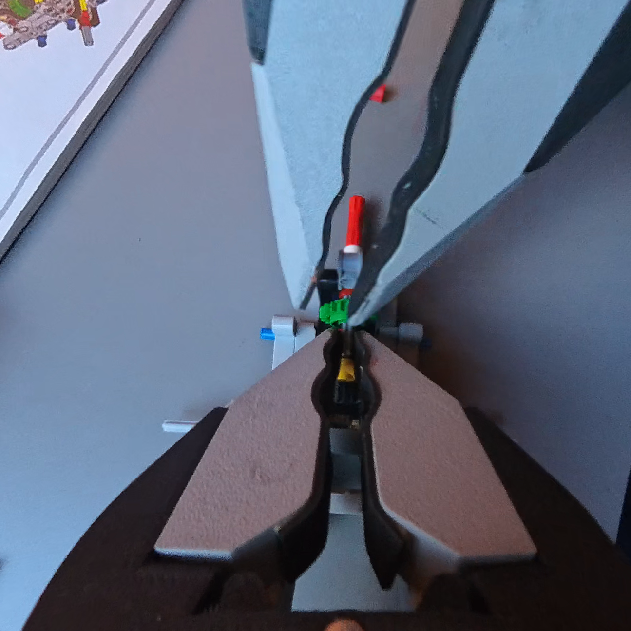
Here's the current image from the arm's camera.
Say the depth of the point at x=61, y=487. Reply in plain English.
It's 0.157 meters away.

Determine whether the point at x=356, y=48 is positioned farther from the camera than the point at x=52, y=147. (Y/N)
N.

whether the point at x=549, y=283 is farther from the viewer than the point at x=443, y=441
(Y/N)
Y.

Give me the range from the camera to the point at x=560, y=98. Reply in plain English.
The camera is 0.088 meters from the point at x=560, y=98.

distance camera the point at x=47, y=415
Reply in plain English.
About 0.166 meters from the camera.

